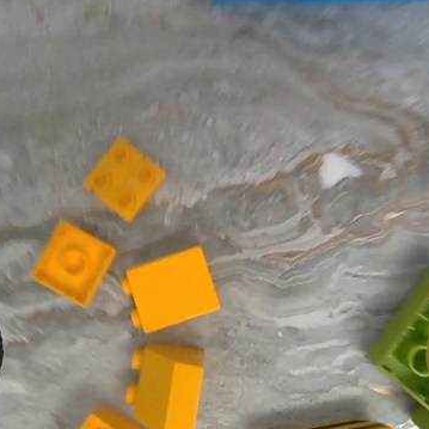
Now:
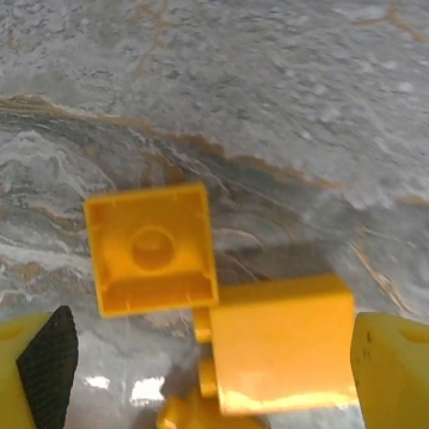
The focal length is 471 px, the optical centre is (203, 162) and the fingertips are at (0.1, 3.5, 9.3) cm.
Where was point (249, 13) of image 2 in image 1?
[94, 139]
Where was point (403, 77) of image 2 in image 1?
[181, 133]
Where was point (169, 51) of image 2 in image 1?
[64, 174]
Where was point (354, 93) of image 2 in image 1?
[161, 152]
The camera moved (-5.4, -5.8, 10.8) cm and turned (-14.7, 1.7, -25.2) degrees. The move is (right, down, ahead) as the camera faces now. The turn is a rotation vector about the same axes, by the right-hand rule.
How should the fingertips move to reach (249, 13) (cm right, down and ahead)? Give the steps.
Match in image 1: (94, 139)
Lens distortion: small
Corrected for the turn = (94, 139) rotated by (14.7, -1.7, 25.2) degrees = (122, -35)
Shift in x = 122 - 249 = -127 px
Pixels from centre = 122 - 203 = -81 px
Depth = (focal length * move right - pixels from centre * move ahead) / shift = (471 * (-5.4) - (-81) * 10.8) / (-127) = (-2543.4 - (-874.8)) / (-127) = -1668.6 / (-127) = 13.1 cm
Right of the camera = (x - centre x) * depth / focal length = (249 - 203) * 13.1 / 471 = 1.3 cm
Down from the camera = (y - centre y) * depth / focal length = (13 - 162) * 13.1 / 471 = -4.1 cm
From the fingertips = (right, down, depth) - fingertips = (1.3, -4.1, 13.1) - (0.1, 3.5, 9.3) = (1.2, -7.6, 3.8) cm
If I closed now, would that point be between the fingertips? no
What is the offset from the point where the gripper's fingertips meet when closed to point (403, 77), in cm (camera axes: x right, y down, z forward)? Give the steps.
Match in image 1: (181, 133)
Lens distortion: small
Corrected for the turn = (181, 133) rotated by (14.7, -1.7, 25.2) degrees = (208, 1)
Shift in x = 208 - 403 = -195 px
Pixels from centre = 208 - 203 = 5 px
Depth = (focal length * move right - pixels from centre * move ahead) / shift = (471 * (-5.4) - 5 * 10.8) / (-195) = (-2543.4 - 54) / (-195) = -2597.4 / (-195) = 13.3 cm
Right of the camera = (x - centre x) * depth / focal length = (403 - 203) * 13.3 / 471 = 5.6 cm
Down from the camera = (y - centre y) * depth / focal length = (77 - 162) * 13.3 / 471 = -2.4 cm
From the fingertips = (right, down, depth) - fingertips = (5.6, -2.4, 13.3) - (0.1, 3.5, 9.3) = (5.5, -5.9, 4.0) cm
If I closed now, would that point be between the fingertips? no
